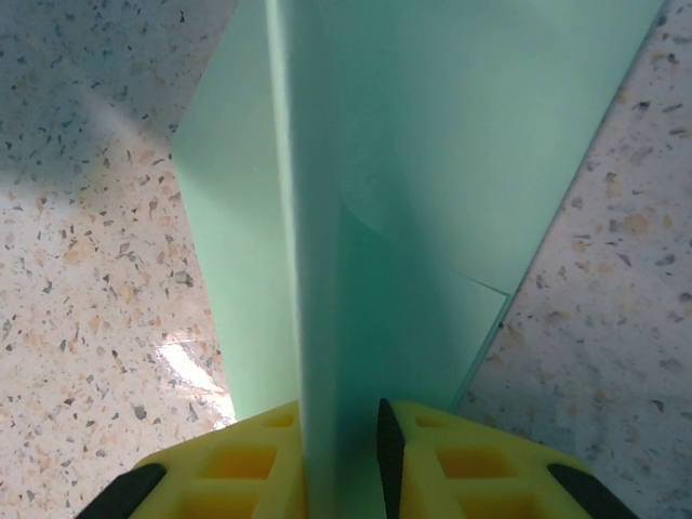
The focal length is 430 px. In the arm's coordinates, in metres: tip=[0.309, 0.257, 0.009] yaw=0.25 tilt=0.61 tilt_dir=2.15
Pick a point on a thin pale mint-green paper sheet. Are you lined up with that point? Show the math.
Thin pale mint-green paper sheet: at (434, 123)
Going straight down, the gripper lands at: (355, 418)
Error right in the image ≈ 0.019 m
Error up in the image ≈ 0.066 m
Image right, in the arm's axes = (cos(yaw), sin(yaw)) = (cos(0.25), sin(0.25)) = (0.969, 0.247)
Image up, in the arm's axes = (-sin(yaw), cos(yaw)) = (-0.247, 0.969)
Move = error right * image right + error up * image up = 0.019 * (0.969, 0.247) + 0.066 * (-0.247, 0.969) = (0.002, 0.069) m
Target = tip + move = (0.309, 0.257) + (0.002, 0.069) = (0.311, 0.326) m
Length of the move = sqrt(0.002^2 + 0.069^2) = 0.069 m
Lined up (within 0.02 m)? 0.069 >= 0.02, so no
